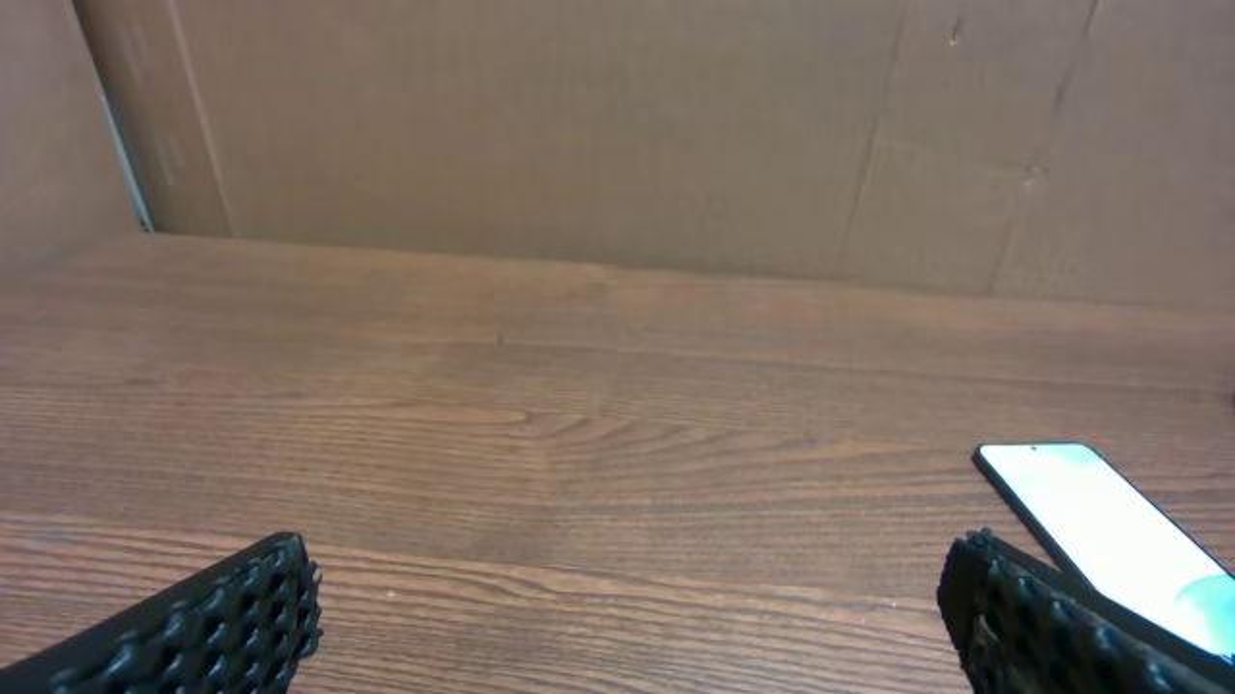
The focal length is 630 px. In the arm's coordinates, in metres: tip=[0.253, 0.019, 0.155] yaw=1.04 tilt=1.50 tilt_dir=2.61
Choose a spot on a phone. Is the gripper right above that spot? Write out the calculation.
Phone: at (1112, 540)
Spot straight below the gripper: below the image
Error right in the image ≈ 0.263 m
Error up in the image ≈ 0.162 m
Image right, in the arm's axes = (cos(yaw), sin(yaw)) = (cos(1.04), sin(1.04)) = (0.506, 0.862)
Image up, in the arm's axes = (-sin(yaw), cos(yaw)) = (-0.862, 0.506)
Move = error right * image right + error up * image up = 0.263 * (0.506, 0.862) + 0.162 * (-0.862, 0.506) = (-0.007, 0.309) m
New position = tip + move = (0.253, 0.019) + (-0.007, 0.309) = (0.246, 0.328) m
Length of the move = sqrt((-0.007)^2 + 0.309^2) = 0.309 m
Lined up (within 0.02 m)? 0.309 >= 0.02, so no
